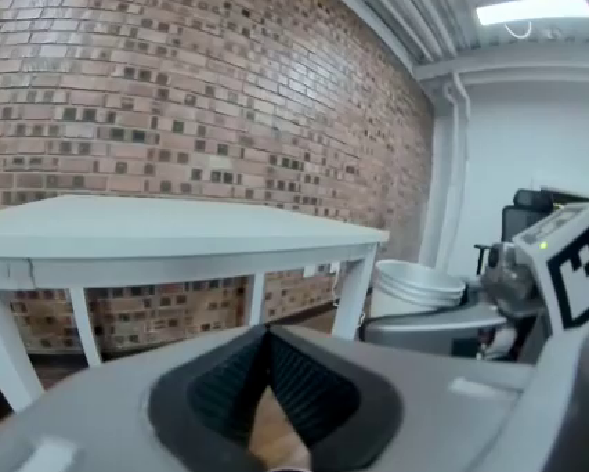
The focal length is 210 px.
<question>Which one is more distant from the lens: the point at x=275, y=38 or the white table near x=151, y=237?
A) the point at x=275, y=38
B) the white table near x=151, y=237</question>
<answer>A</answer>
<question>Now determine: the point at x=244, y=90 or the point at x=85, y=206, which is farther from the camera?
A) the point at x=244, y=90
B) the point at x=85, y=206</question>
<answer>A</answer>
<question>Tell me which of the point at x=289, y=140 and the point at x=199, y=303 sits nearer to the lens.
A) the point at x=289, y=140
B) the point at x=199, y=303</question>
<answer>B</answer>
